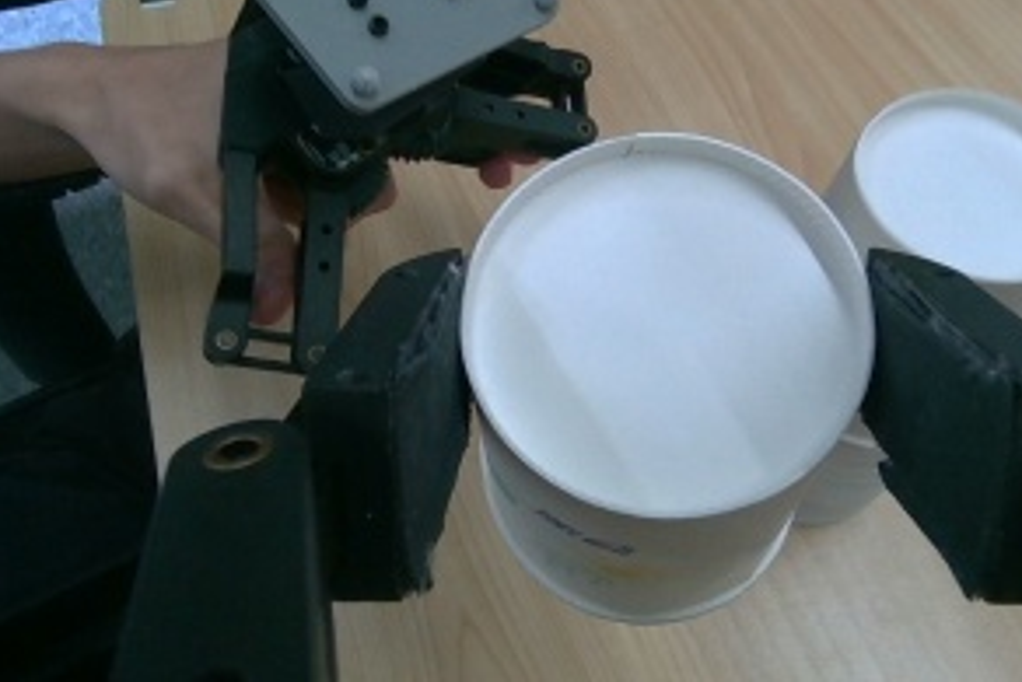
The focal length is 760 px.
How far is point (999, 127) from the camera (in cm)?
17.5
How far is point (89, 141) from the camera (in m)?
0.252
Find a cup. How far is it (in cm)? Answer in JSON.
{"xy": [645, 512], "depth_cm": 8.1}
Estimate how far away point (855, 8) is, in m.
0.455
